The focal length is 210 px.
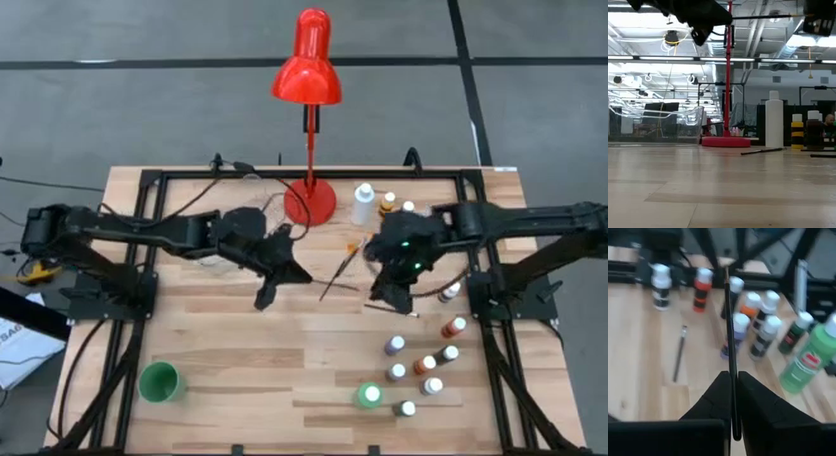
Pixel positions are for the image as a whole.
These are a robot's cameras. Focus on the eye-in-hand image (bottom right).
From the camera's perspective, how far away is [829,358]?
1.044 feet

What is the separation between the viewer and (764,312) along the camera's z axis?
436mm

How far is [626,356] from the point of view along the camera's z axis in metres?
0.370

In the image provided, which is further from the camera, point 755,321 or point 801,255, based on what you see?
point 801,255

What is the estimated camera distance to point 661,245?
45.7cm

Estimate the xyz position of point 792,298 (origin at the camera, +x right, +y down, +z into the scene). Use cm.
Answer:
(21.0, -13.1, 61.2)

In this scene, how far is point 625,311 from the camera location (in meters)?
0.444

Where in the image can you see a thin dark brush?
(729,323)

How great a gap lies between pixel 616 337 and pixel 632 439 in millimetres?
408

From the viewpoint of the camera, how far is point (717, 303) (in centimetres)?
53.1

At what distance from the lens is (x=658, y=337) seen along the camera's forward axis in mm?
415

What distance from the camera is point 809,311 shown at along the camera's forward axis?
71.0cm

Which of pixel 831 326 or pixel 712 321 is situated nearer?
pixel 831 326

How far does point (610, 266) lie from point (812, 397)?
56.2 cm

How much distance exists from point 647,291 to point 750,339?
0.918 ft

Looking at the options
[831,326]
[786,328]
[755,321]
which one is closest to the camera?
[831,326]

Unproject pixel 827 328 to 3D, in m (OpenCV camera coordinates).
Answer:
(0.154, -0.020, 0.300)

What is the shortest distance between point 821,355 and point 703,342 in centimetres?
22.5
